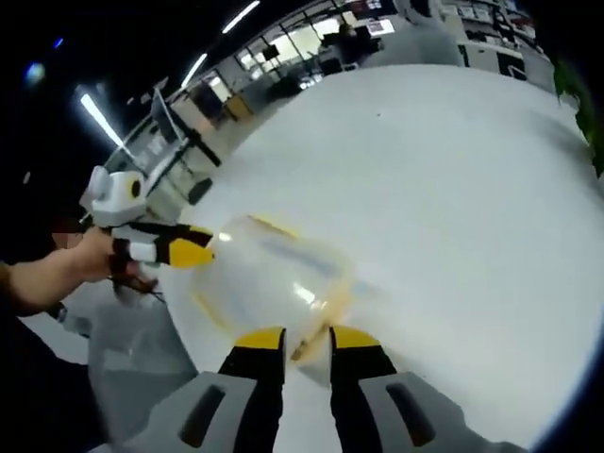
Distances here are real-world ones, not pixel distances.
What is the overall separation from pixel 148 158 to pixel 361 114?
5817mm

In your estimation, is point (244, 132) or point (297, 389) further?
point (244, 132)

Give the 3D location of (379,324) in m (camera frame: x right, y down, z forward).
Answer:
(0.071, 0.087, 0.165)

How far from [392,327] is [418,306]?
3.2 centimetres

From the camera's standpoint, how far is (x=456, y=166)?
21.3 cm

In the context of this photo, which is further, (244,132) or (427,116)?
(244,132)

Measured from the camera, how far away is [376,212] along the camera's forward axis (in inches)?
9.36

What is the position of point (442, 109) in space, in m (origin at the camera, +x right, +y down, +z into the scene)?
(0.295, -0.264, 0.293)

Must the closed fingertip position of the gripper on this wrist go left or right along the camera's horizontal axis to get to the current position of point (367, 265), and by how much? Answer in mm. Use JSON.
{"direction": "right", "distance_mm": 56}

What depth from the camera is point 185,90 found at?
362.0 cm

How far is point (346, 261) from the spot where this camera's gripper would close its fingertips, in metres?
0.101

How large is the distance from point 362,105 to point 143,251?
1.818 feet

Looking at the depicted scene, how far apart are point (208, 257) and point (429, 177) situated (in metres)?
0.289

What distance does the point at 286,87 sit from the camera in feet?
13.080

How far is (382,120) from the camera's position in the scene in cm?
35.4

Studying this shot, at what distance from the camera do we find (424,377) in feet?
0.381

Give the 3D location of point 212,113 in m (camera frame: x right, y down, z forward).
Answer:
(-2.512, -3.236, 4.325)

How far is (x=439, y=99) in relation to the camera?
31.9cm

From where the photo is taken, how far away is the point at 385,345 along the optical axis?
151 mm

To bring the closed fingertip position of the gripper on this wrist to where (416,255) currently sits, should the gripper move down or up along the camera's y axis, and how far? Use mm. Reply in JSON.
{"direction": "up", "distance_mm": 31}

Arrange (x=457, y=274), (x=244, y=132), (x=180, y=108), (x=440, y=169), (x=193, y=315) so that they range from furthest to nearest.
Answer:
(x=180, y=108)
(x=244, y=132)
(x=193, y=315)
(x=440, y=169)
(x=457, y=274)

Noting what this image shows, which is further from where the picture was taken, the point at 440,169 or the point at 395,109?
the point at 395,109

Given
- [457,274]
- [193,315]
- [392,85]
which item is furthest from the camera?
[392,85]

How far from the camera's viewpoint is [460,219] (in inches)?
6.98

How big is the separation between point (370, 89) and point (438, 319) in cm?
65.3

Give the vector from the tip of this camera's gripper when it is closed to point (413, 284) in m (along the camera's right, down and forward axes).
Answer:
(0.095, -0.004, 0.043)

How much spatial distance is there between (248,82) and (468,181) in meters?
5.607
